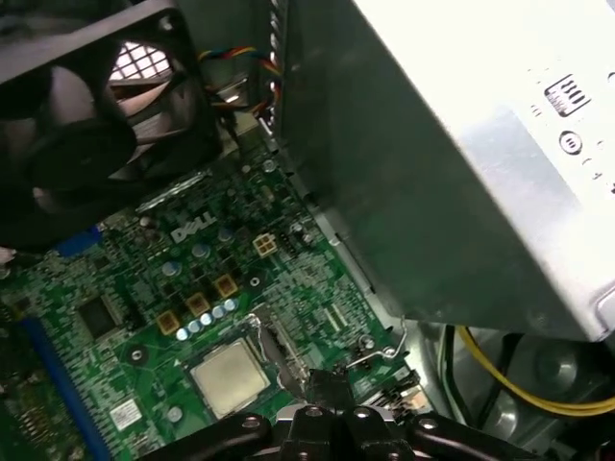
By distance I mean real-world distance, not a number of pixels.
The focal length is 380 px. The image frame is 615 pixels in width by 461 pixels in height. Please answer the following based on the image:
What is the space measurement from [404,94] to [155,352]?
18.5cm

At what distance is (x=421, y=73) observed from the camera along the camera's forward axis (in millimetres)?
94

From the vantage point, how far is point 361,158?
0.146m

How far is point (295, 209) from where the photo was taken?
0.752 ft

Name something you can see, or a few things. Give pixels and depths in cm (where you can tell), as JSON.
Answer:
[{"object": "cpu", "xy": [228, 376], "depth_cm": 20.4}, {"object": "thin wire socket lever", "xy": [382, 353]}, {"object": "black fan", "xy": [87, 126], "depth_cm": 11.5}, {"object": "large grey power supply box", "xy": [461, 191], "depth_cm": 10.0}]

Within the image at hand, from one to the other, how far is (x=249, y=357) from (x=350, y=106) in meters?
0.143

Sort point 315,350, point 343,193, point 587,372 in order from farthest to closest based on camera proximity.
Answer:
point 587,372 → point 315,350 → point 343,193

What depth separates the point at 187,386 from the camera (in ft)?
0.677

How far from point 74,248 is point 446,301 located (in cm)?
19.4

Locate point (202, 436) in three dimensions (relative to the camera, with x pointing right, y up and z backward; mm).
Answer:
(-26, -50, -94)

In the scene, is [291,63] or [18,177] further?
[291,63]

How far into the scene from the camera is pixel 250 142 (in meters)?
0.223

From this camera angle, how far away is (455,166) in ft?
0.319

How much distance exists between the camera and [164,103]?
6.49 inches

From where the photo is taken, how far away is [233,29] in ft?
0.512

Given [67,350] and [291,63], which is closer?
[291,63]

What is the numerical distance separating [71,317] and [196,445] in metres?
0.156

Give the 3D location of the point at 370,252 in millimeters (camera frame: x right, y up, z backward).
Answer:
(33, -9, -200)
